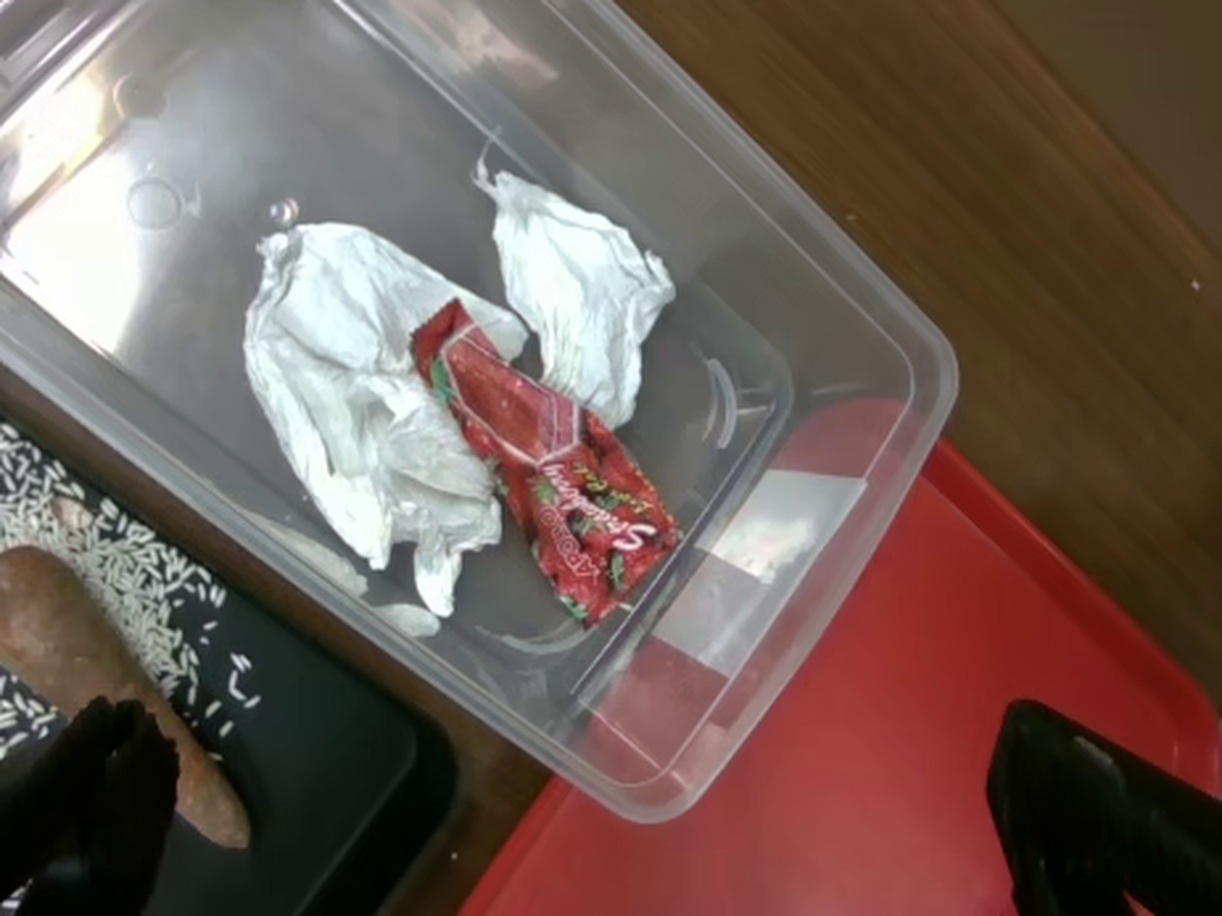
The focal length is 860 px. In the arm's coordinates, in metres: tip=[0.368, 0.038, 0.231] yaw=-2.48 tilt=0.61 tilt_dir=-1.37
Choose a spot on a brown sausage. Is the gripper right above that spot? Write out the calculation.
Brown sausage: at (32, 613)
Where the gripper would land: (391, 582)
Gap right in the image ~ -0.112 m
Gap up in the image ~ -0.007 m
Image right, in the arm's axes = (cos(yaw), sin(yaw)) = (cos(-2.48), sin(-2.48)) = (-0.789, -0.614)
Image up, in the arm's axes = (-sin(yaw), cos(yaw)) = (0.614, -0.789)
Move = gap right * image right + gap up * image up = -0.112 * (-0.789, -0.614) + (-0.007) * (0.614, -0.789) = (0.084, 0.074) m
Target = tip + move = (0.368, 0.038) + (0.084, 0.074) = (0.452, 0.112) m
Distance to move = sqrt(0.084**2 + 0.074**2) = 0.112 m
Lined up (within 0.02 m)? 0.112 >= 0.02, so no
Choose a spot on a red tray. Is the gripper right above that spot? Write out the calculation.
Red tray: at (835, 824)
Where the gripper would land: (391, 582)
Gap right in the image ~ 0.195 m
Gap up in the image ~ -0.110 m
Image right, in the arm's axes = (cos(yaw), sin(yaw)) = (cos(-2.48), sin(-2.48)) = (-0.789, -0.614)
Image up, in the arm's axes = (-sin(yaw), cos(yaw)) = (0.614, -0.789)
Move = gap right * image right + gap up * image up = 0.195 * (-0.789, -0.614) + (-0.110) * (0.614, -0.789) = (-0.221, -0.033) m
Target = tip + move = (0.368, 0.038) + (-0.221, -0.033) = (0.147, 0.005) m
Distance to move = sqrt((-0.221)**2 + (-0.033)**2) = 0.223 m
Lined up (within 0.02 m)? 0.223 >= 0.02, so no
